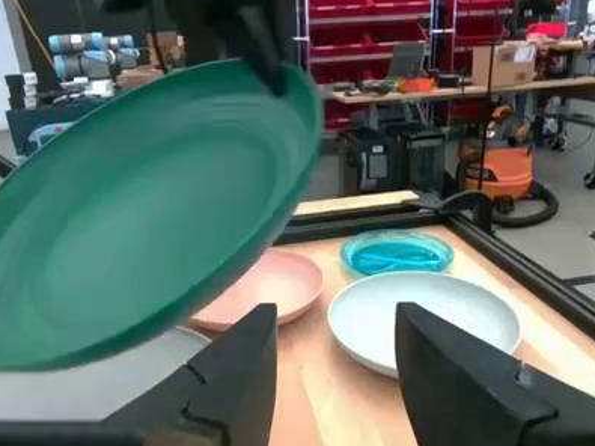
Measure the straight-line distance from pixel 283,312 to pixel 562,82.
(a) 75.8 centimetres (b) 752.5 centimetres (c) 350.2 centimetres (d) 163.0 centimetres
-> c
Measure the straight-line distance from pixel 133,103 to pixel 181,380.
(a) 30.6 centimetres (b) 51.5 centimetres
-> a
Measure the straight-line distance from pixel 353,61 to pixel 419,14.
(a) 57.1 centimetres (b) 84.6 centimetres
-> b
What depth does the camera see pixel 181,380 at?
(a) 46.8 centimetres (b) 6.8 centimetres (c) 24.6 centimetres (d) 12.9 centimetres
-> b
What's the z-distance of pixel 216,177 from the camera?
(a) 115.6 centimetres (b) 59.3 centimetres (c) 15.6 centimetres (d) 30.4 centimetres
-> d
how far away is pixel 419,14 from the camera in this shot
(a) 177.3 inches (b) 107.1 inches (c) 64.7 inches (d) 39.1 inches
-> a
